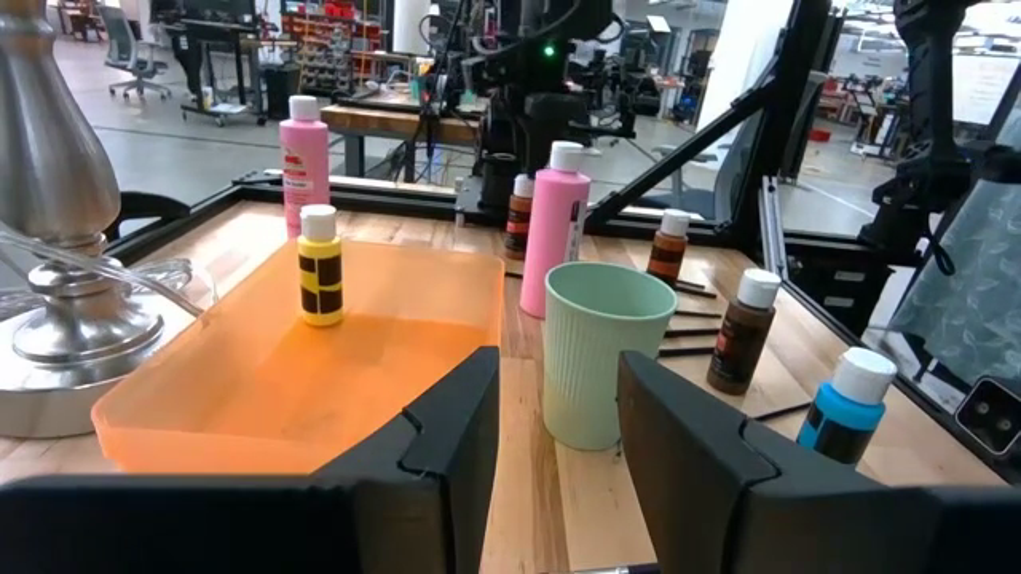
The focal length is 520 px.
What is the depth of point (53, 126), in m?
0.280
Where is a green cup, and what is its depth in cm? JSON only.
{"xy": [607, 351], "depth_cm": 31.6}
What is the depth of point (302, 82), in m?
3.812
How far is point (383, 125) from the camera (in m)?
1.379
